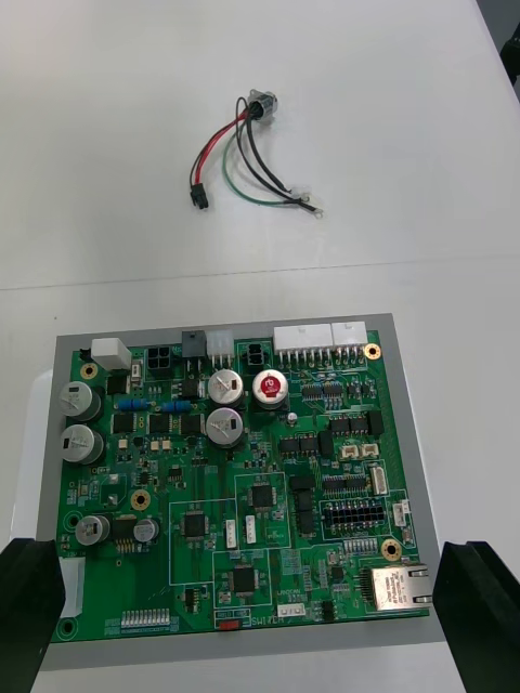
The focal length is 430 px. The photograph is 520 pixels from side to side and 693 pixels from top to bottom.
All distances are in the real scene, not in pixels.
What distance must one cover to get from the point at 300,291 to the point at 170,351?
0.691 ft

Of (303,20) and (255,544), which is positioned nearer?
(255,544)

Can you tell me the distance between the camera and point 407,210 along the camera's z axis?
0.449m

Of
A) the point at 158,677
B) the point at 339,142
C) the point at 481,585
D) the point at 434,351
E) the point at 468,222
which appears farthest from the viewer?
the point at 339,142

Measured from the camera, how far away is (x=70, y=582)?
198 millimetres

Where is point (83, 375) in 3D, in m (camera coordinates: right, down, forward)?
(-0.094, 0.015, 0.234)

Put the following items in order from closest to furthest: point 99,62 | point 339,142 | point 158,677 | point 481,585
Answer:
point 481,585, point 158,677, point 339,142, point 99,62

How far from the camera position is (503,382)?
0.369 metres

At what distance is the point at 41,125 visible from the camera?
0.512m

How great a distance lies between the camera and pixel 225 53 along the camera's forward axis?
55.9 cm

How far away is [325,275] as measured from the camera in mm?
418

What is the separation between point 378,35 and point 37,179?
0.484 metres

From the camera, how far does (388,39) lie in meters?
0.567

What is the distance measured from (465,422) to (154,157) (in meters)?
0.426

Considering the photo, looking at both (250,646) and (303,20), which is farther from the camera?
(303,20)

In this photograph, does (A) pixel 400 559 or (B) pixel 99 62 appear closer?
(A) pixel 400 559

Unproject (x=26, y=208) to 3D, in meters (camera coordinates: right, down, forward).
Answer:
(-0.247, -0.152, 0.459)

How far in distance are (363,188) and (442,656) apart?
0.425 m

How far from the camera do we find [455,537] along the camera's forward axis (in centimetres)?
32.0

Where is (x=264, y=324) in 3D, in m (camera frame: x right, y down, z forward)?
(0.006, -0.013, 0.239)

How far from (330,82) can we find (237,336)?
1.493ft

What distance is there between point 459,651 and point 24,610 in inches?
3.54

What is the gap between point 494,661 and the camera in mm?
76
